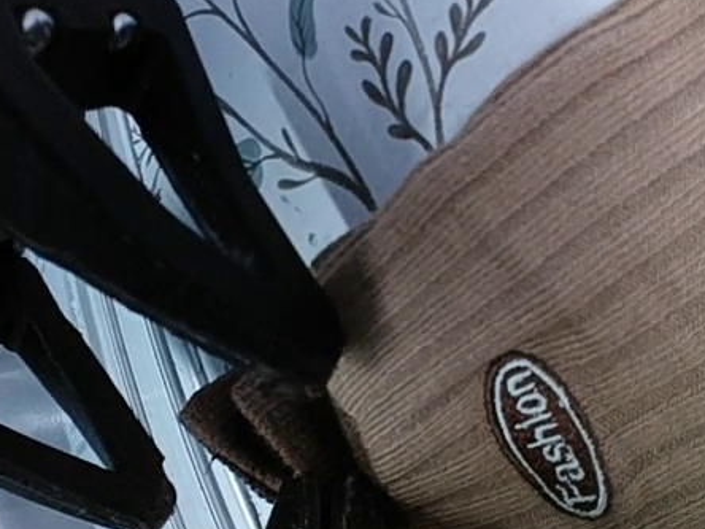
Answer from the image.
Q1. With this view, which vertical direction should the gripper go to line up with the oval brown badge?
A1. up

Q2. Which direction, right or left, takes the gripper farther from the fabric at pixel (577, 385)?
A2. left

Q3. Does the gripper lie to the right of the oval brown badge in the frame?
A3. no

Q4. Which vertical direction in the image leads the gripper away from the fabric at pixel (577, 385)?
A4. down

